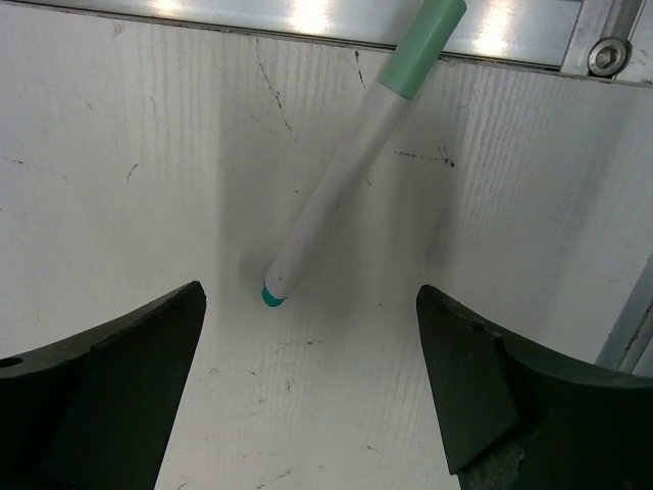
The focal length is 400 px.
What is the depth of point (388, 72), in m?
0.126
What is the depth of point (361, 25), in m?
0.130
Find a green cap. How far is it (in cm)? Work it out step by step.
Location: (406, 68)
Edges: (407, 33), (440, 52)
Apparent size = √((440 - 407)² + (52 - 33)²) = 38 px
Real size ≈ 1.2 cm
Depth = focal length × real size / apparent size = 400 × 1.2 / 38 = 12.6 cm
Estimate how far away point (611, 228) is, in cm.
14.6
